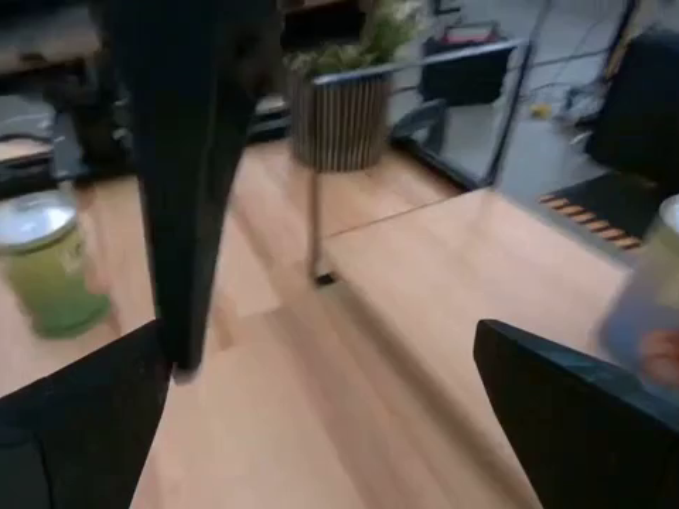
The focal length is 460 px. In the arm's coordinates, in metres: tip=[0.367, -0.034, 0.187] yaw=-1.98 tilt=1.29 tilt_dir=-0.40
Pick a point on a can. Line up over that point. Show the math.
Can: pixel (31, 228)
Spot straight below the gripper: below the image
Offset right in the image ≈ -0.196 m
Offset up in the image ≈ 0.192 m
Image right, in the arm's axes = (cos(yaw), sin(yaw)) = (cos(-1.98), sin(-1.98)) = (-0.398, -0.917)
Image up, in the arm's axes = (-sin(yaw), cos(yaw)) = (0.917, -0.398)
Move = offset right · image right + offset up · image up = -0.196 · (-0.398, -0.917) + 0.192 · (0.917, -0.398) = (0.254, 0.103) m
Goal = tip + move = (0.367, -0.034) + (0.254, 0.103) = (0.621, 0.069) m
Distance to move = √(0.254² + 0.103²) = 0.274 m
Lined up already (within 0.02 m)? 0.274 ≥ 0.02, so no
